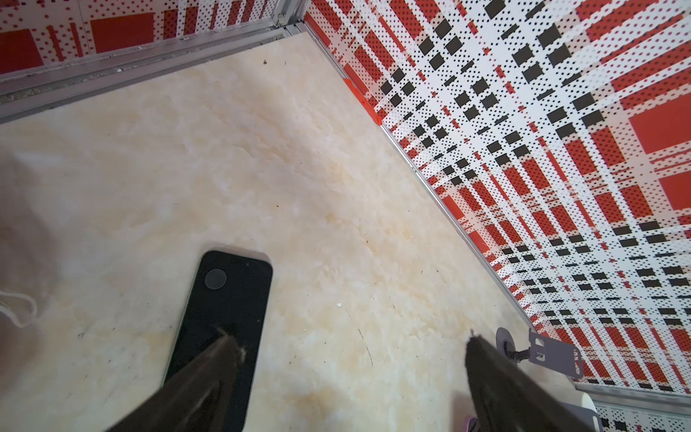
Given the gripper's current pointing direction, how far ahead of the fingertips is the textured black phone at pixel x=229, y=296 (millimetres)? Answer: 118 millimetres.
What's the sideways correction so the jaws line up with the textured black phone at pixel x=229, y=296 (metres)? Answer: 0.116 metres left.
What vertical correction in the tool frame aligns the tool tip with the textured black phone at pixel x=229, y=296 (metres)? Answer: 0.086 metres down.
